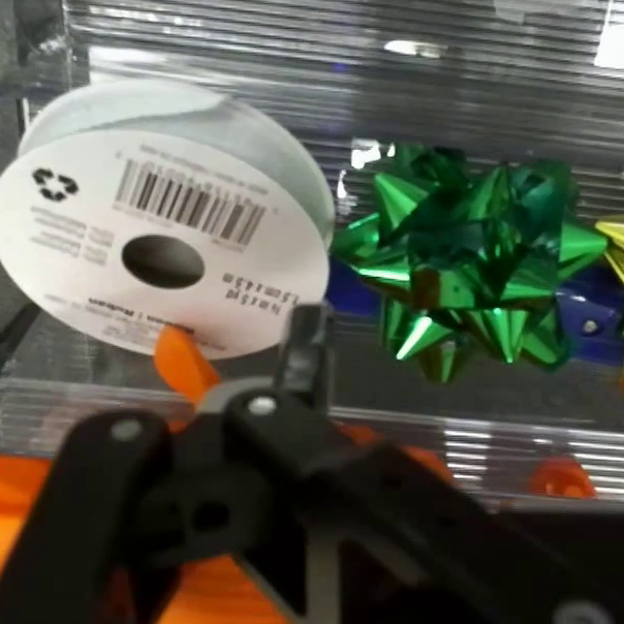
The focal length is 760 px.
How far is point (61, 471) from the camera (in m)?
0.098
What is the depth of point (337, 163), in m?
0.240
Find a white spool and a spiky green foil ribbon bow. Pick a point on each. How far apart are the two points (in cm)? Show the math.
White spool: at (159, 209), depth ~ 17.0 cm
Spiky green foil ribbon bow: at (467, 248), depth ~ 18.4 cm
Gap in the image plane ~ 7.1 cm
Depth gap = 18.4 - 17.0 = 1.4 cm
Total distance = sqrt(gap in the image plane**2 + depth gap**2) = sqrt(7.1**2 + 1.4**2) = 7.2 cm
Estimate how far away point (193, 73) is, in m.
0.230
